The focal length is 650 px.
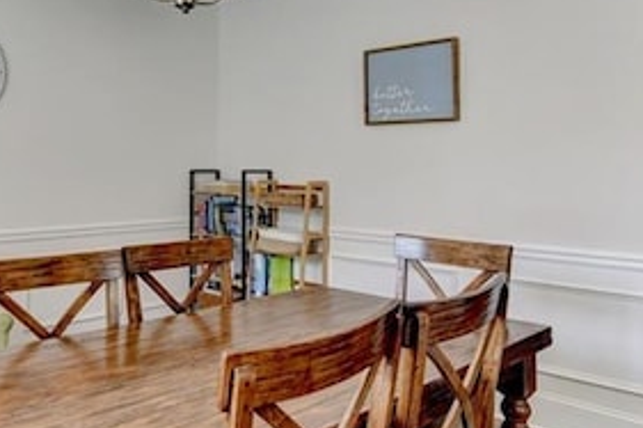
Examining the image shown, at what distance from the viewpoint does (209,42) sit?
481 centimetres

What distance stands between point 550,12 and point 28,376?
293 cm

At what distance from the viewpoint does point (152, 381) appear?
1.70 metres

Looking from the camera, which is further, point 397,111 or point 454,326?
point 397,111

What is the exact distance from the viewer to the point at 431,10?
376 cm

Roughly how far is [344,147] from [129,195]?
1506 millimetres

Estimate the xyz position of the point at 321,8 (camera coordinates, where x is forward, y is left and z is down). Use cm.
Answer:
(425, 1, -138)

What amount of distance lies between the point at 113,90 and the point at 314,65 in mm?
1376

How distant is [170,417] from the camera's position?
4.87 feet

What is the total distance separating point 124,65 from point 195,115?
2.31 feet

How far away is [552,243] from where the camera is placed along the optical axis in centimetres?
348

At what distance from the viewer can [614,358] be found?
3.36 metres

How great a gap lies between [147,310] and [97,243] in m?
0.67

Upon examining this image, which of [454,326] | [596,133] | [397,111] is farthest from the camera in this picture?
[397,111]

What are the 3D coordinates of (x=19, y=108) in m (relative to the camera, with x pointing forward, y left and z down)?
(3.70, 1.84, -0.64)

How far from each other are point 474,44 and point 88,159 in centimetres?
248

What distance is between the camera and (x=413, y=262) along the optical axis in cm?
280

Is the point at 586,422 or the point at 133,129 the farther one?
the point at 133,129

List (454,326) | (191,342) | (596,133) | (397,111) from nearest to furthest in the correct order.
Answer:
(454,326), (191,342), (596,133), (397,111)

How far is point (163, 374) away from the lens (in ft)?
5.77

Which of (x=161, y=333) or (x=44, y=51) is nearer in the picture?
(x=161, y=333)

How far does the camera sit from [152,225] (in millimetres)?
4535

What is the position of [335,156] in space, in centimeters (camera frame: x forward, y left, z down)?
(429, -7, -39)
